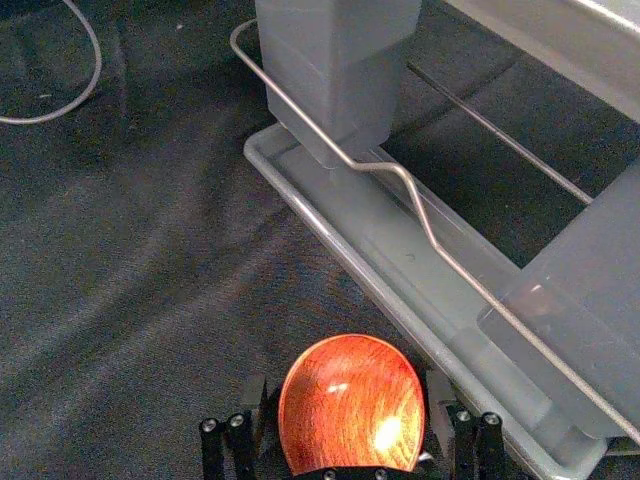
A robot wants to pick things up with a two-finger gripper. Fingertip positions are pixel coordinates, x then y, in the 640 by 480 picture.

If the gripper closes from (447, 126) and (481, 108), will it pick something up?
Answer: Yes

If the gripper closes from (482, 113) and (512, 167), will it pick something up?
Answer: No

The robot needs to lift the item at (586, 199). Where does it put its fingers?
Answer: [[481, 157], [516, 125]]

